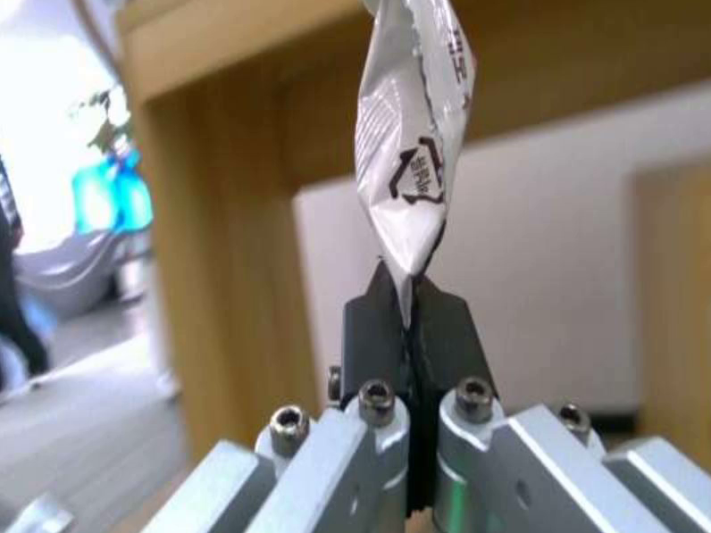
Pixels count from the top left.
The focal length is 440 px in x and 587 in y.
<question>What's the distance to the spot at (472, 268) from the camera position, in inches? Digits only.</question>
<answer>43.6</answer>
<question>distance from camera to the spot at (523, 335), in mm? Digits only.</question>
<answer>1080</answer>
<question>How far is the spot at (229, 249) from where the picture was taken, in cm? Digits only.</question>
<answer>70.5</answer>
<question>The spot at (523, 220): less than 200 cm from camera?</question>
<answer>Yep</answer>
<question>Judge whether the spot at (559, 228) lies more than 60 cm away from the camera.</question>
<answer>Yep</answer>
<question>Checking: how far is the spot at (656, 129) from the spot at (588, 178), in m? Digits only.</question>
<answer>0.145</answer>
